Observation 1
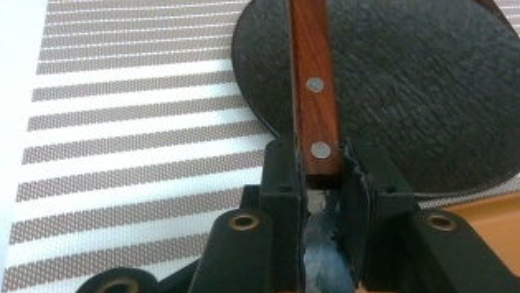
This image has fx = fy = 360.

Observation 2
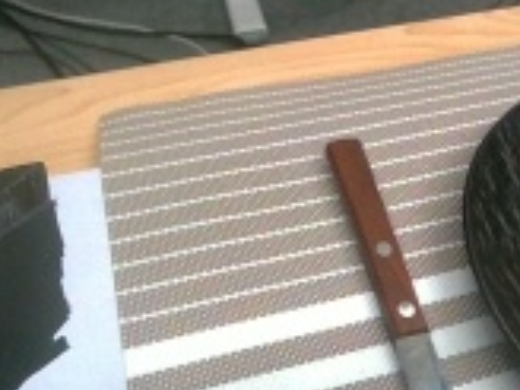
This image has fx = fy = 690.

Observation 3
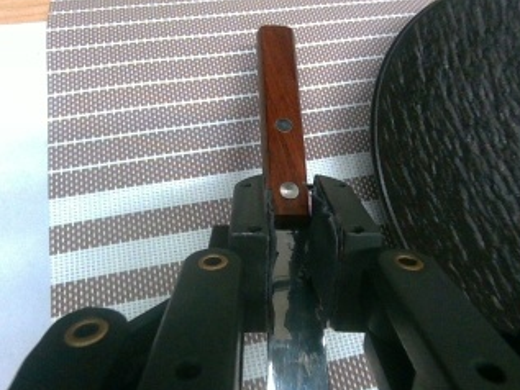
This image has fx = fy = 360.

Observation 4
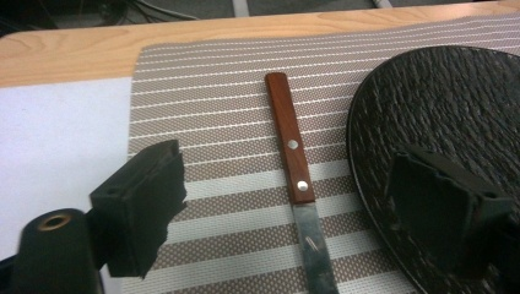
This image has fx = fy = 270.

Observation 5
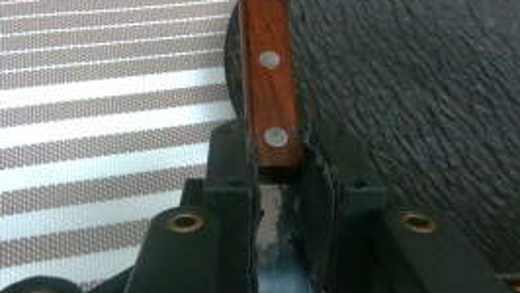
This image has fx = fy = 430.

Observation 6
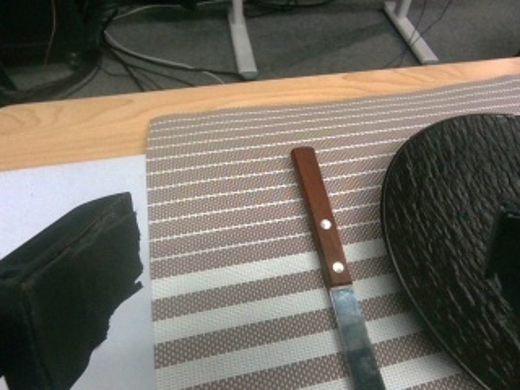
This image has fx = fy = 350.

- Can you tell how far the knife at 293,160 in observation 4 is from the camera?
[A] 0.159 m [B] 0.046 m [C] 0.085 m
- A
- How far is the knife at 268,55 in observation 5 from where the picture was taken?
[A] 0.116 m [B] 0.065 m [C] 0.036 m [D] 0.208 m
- A
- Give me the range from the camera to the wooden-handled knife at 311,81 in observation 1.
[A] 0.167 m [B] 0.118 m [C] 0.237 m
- B
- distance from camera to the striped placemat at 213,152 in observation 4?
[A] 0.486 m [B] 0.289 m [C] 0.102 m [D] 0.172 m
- D
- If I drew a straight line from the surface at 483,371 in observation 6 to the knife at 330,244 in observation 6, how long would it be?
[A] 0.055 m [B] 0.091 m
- B
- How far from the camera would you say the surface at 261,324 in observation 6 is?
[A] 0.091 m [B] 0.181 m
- B
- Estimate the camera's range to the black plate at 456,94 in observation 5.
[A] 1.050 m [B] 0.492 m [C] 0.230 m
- C
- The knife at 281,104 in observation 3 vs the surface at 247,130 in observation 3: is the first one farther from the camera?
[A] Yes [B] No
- B
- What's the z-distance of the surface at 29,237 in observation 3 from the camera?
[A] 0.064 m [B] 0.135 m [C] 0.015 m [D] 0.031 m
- B
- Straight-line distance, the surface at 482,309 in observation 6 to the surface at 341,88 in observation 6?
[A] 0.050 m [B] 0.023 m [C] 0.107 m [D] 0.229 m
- D
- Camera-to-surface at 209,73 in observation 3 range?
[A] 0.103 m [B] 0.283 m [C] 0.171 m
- C
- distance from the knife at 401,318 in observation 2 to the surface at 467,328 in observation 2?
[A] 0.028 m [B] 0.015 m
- A
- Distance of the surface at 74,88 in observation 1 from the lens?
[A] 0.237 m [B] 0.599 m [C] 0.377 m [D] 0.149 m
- A
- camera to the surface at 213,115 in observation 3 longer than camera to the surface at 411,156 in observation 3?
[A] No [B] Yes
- B
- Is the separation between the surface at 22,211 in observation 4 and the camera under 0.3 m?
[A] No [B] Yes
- B
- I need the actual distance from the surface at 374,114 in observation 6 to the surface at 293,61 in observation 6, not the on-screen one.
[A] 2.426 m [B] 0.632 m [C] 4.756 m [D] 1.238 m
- D
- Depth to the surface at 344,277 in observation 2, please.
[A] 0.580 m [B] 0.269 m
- B
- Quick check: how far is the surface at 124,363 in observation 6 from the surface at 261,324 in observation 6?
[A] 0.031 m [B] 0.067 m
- B
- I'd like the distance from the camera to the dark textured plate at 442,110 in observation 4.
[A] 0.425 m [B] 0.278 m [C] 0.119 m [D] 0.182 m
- D
